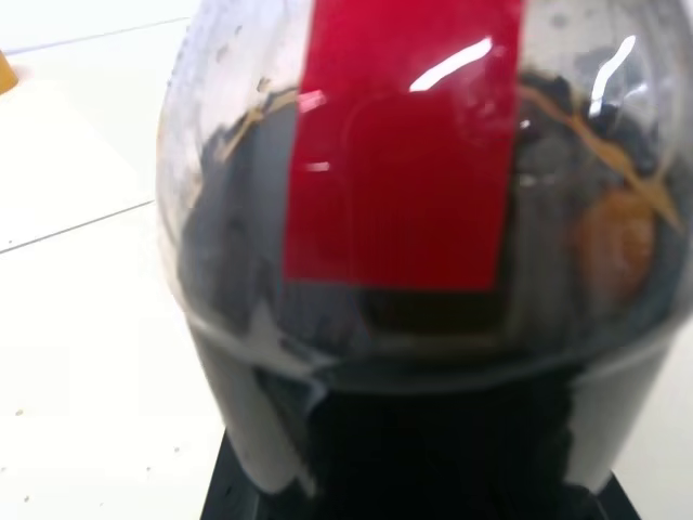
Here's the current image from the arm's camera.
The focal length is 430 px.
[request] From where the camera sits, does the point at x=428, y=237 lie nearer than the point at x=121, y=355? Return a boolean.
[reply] True
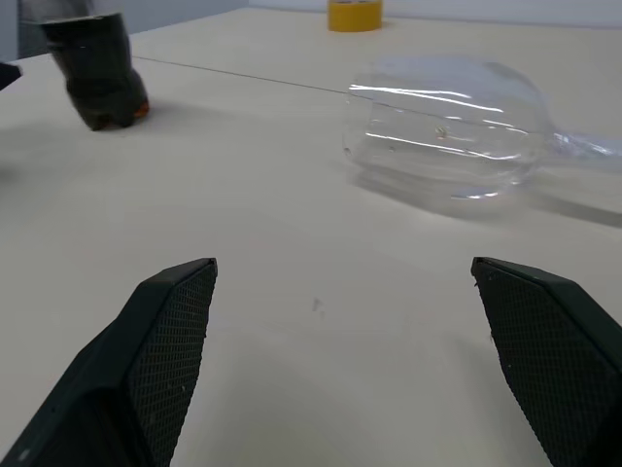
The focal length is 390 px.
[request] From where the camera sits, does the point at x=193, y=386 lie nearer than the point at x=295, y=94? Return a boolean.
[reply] True
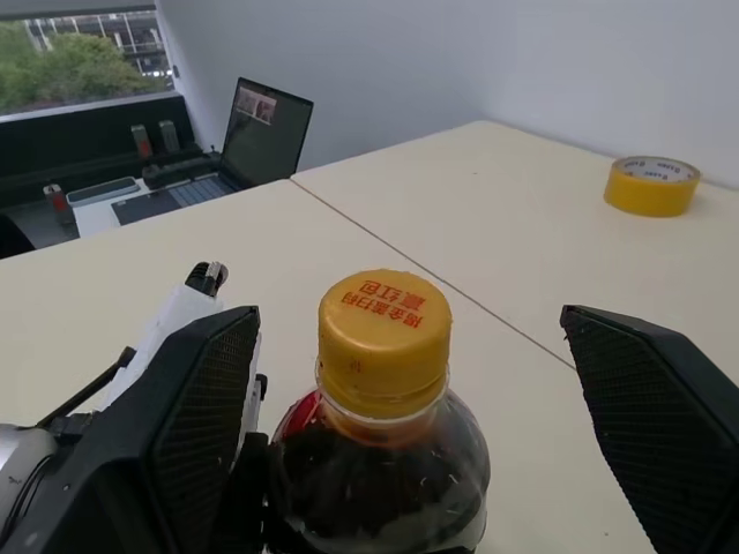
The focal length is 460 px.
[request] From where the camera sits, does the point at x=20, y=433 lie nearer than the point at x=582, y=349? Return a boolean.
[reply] False
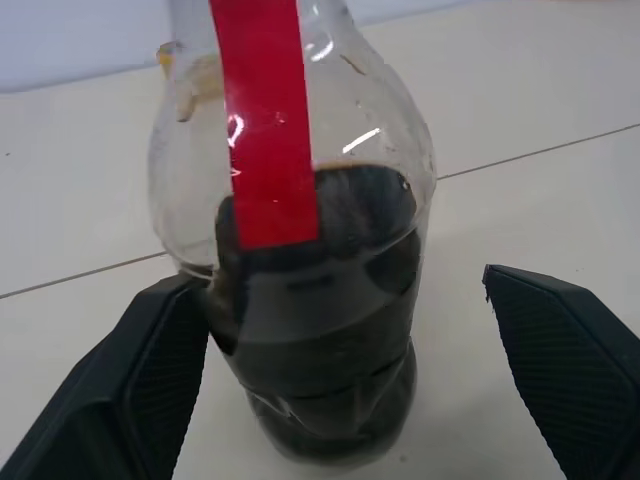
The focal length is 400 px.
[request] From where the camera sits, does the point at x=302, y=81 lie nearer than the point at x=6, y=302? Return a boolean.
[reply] True
